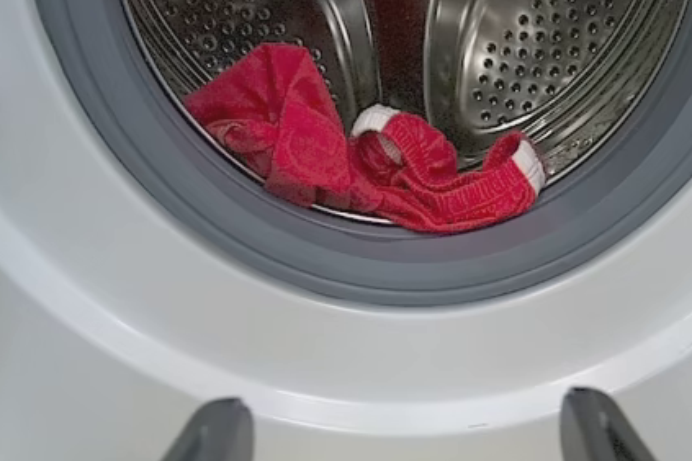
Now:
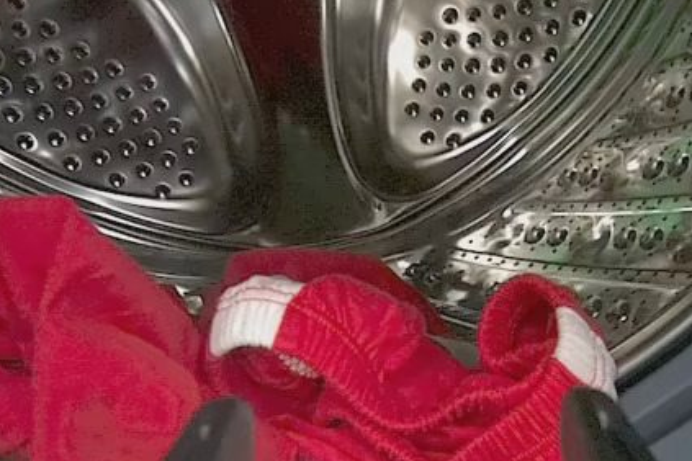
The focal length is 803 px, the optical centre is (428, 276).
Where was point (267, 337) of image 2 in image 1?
[379, 127]
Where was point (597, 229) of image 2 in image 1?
hidden
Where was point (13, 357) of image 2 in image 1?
[270, 114]
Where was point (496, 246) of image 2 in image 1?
hidden
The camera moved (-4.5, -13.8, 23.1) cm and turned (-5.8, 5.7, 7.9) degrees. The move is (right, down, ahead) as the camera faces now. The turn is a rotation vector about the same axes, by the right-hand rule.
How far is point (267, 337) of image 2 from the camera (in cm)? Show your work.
Same point in image 1: (379, 127)
Lens distortion: small
Corrected for the turn = (379, 127) rotated by (5.8, -5.7, -7.9) degrees = (269, 53)
Disparity in y = 53 - 337 = -284 px
Pixels from centre = 53 - 276 = -223 px
Depth = (focal length × move down - pixels from centre × move ahead) / disparity = (803 × (-13.8) - (-223) × 23.1) / (-284) = (-11081.4 - (-5151.3)) / (-284) = -5930.1 / (-284) = 20.9 cm
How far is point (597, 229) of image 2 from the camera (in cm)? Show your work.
Same point in image 1: hidden, so can't triangulate
Estimated depth ≈ 42.9 cm
